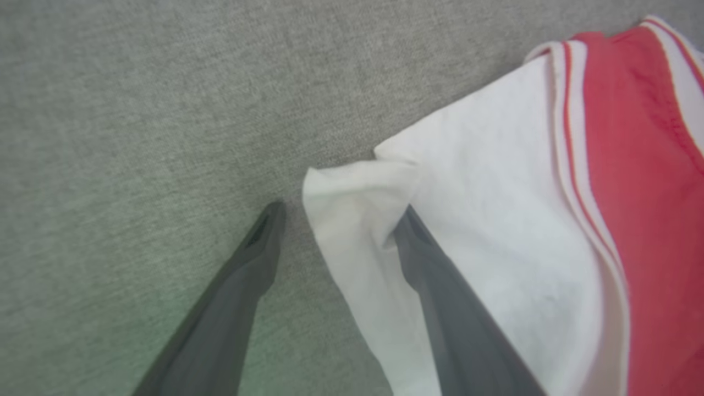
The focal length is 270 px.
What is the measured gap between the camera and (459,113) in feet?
0.329

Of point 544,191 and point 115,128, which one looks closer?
point 115,128

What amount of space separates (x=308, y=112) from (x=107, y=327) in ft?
0.332

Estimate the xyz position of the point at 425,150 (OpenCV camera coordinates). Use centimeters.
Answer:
(2.8, -1.4, 10.0)

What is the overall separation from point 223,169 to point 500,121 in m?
0.102

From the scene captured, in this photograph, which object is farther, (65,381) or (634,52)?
(634,52)

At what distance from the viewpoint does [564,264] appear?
10.9 cm

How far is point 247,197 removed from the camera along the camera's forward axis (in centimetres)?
9.3

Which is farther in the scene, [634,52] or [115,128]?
[634,52]

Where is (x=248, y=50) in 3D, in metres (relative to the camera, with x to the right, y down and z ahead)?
(-0.034, -0.046, 0.089)

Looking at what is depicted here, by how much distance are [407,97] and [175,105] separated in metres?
0.080

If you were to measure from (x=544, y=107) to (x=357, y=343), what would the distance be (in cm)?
11.8

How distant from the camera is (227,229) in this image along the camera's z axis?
9.2cm

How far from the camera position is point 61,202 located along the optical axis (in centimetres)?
8.3

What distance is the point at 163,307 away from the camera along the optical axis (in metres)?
0.090

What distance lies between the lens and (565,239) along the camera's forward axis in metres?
0.108

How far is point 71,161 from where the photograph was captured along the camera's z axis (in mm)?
82

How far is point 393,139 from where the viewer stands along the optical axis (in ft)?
0.323

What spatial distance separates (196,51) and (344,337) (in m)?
0.116

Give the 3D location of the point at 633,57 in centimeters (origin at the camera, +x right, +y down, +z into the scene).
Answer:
(12.4, -5.7, 11.0)

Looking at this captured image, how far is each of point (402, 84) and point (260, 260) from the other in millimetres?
76
